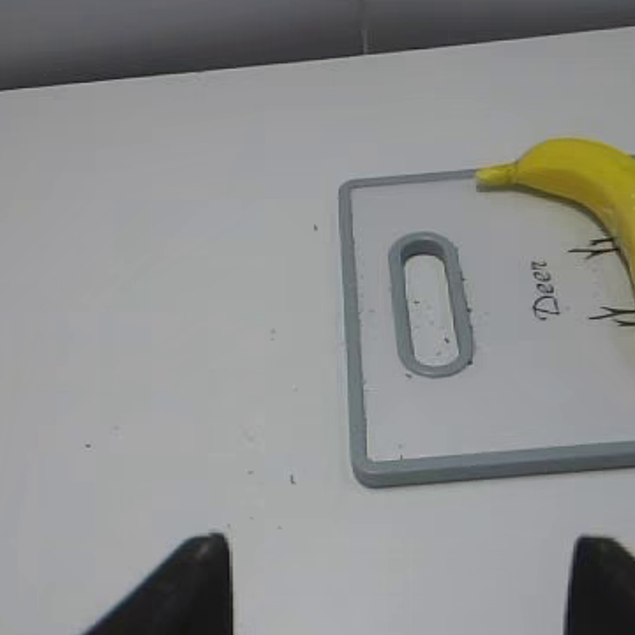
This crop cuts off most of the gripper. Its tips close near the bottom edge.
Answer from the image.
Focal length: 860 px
With 9.7 inches more along my pointing direction, would I still be short of the banana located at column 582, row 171?
yes
In end-effector terms, how much left/right and up/down until the tool tip points at the banana? (Unit: inches) Don't use digits.
right four inches / up zero inches
